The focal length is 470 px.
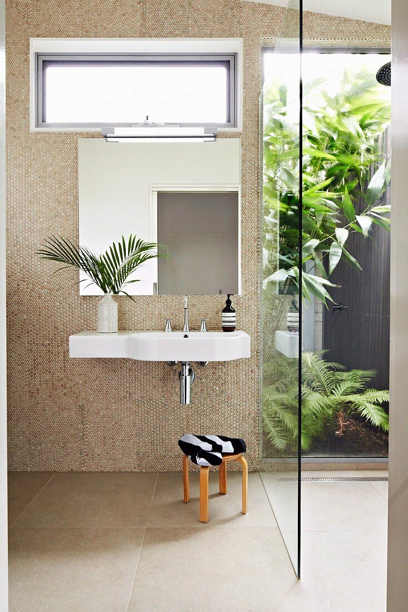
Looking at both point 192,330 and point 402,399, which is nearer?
point 402,399

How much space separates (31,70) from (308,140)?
1779 mm

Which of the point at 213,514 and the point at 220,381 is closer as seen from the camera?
the point at 213,514

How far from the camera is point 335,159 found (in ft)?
9.92

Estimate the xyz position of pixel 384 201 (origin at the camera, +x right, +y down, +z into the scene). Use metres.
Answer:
(1.16, -0.67, 3.02)

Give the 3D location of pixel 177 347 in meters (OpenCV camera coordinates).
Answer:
(-0.14, 0.22, 2.45)

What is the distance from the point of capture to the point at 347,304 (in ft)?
9.95

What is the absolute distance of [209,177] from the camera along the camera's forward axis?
115 inches

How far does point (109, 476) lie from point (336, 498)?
135 centimetres

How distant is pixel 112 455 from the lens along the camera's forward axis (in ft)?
9.72

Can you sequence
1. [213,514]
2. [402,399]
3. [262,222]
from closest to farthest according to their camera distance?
[402,399], [213,514], [262,222]

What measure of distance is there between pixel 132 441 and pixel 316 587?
4.92ft

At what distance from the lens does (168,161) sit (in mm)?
2922

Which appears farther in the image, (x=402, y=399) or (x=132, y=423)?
(x=132, y=423)

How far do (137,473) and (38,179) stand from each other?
193 cm

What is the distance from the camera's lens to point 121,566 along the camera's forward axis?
6.22 ft

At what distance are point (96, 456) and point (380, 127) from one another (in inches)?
109

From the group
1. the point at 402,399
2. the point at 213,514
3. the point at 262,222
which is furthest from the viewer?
the point at 262,222

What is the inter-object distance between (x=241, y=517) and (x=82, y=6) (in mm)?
3077

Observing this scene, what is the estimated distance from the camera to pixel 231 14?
2877mm

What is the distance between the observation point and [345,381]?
3.08 m

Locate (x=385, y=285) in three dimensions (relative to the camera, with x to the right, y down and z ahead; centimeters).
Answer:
(116, -13, 300)

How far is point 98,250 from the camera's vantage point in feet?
9.62
